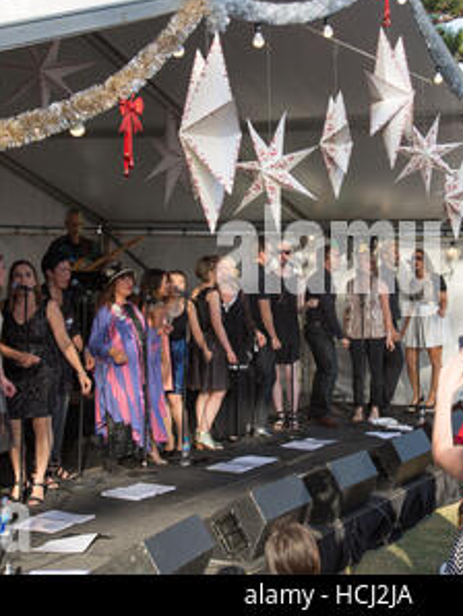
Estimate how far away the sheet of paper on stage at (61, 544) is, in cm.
437.5
